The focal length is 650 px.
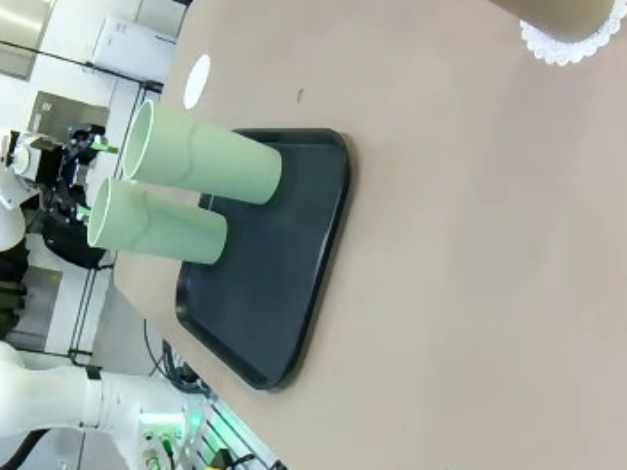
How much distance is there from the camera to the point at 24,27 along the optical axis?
394.8 centimetres

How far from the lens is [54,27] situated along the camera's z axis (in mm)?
4051

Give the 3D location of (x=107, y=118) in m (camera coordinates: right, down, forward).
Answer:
(-1.418, -0.841, 4.340)

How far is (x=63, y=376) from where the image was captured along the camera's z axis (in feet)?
3.315

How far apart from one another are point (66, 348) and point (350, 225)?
172.14 inches

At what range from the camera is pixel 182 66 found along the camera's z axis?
1.155m

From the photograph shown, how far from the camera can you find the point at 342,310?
0.560 meters

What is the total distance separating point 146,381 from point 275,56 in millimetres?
614

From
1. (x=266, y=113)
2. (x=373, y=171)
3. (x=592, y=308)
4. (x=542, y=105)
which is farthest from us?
(x=266, y=113)

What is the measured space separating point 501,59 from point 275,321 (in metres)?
0.336

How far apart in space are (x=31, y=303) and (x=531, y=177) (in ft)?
14.608

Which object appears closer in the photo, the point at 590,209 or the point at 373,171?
the point at 590,209

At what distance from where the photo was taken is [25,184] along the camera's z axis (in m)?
0.902

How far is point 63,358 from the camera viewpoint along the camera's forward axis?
4413mm

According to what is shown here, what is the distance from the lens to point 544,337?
14.78 inches

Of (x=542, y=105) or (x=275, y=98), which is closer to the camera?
(x=542, y=105)

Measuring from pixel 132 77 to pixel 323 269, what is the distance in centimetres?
402.7

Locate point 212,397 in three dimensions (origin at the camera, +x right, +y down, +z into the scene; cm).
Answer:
(-16.7, 27.3, 105.4)

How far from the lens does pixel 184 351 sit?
824 millimetres

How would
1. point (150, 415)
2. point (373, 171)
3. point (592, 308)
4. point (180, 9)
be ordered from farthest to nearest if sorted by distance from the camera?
point (180, 9)
point (150, 415)
point (373, 171)
point (592, 308)

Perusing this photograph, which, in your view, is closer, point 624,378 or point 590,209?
point 624,378

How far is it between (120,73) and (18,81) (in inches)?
27.67

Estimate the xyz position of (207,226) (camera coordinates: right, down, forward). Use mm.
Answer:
(-128, -10, 777)
